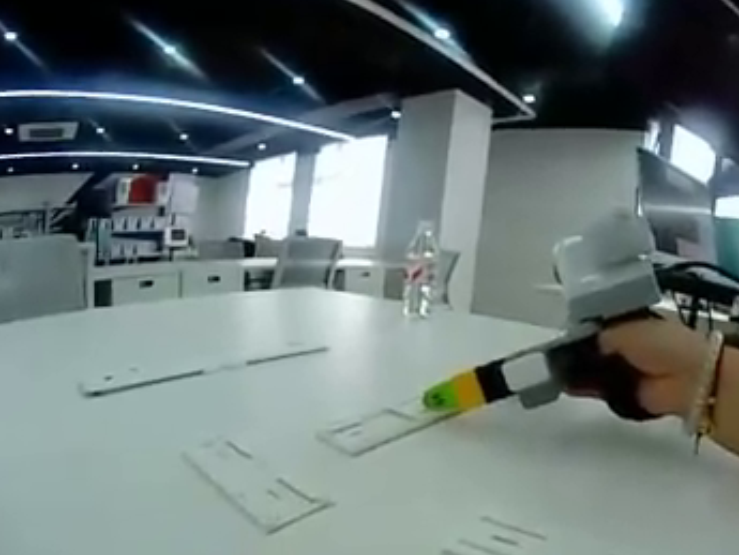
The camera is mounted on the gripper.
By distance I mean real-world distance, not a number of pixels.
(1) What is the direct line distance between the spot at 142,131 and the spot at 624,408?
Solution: 699.3 centimeters.
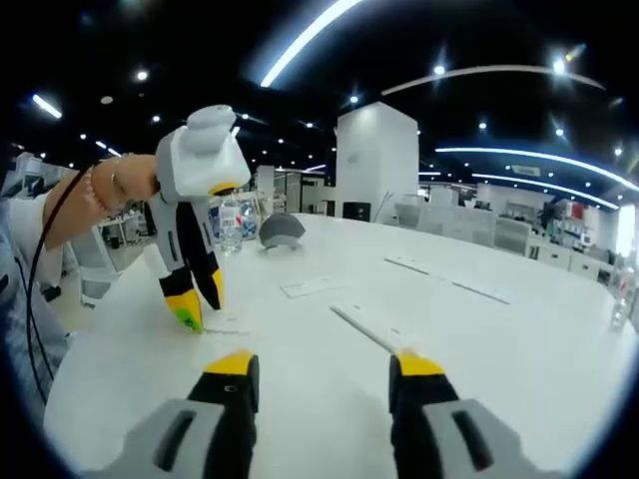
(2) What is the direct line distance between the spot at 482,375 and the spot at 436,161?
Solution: 591.2 centimeters.
